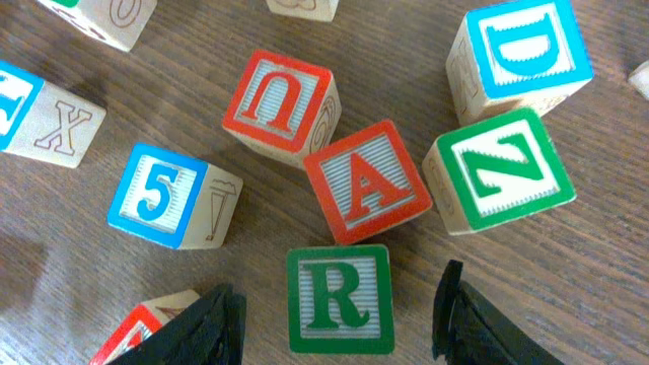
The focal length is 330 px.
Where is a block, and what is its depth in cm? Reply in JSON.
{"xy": [176, 196], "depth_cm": 10.7}
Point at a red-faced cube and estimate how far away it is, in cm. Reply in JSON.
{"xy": [152, 314], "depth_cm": 10.2}
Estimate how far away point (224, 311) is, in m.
0.08
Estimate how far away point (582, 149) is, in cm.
11.8
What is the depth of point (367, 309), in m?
0.09
